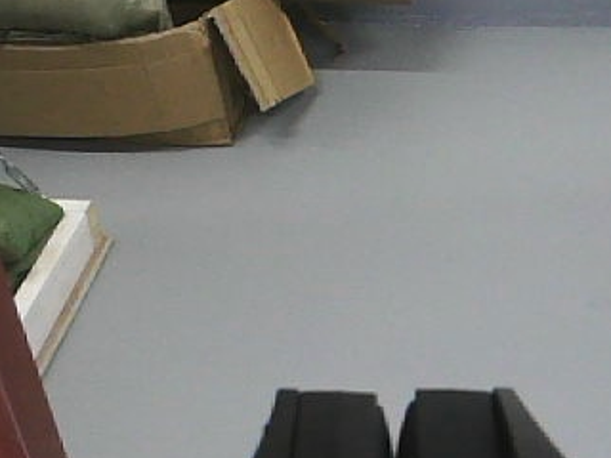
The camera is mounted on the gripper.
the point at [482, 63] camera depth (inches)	82.6
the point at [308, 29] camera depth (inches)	88.0
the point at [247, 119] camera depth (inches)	77.8
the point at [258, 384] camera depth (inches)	54.0
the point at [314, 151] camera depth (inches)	73.2
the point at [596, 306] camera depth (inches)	56.9
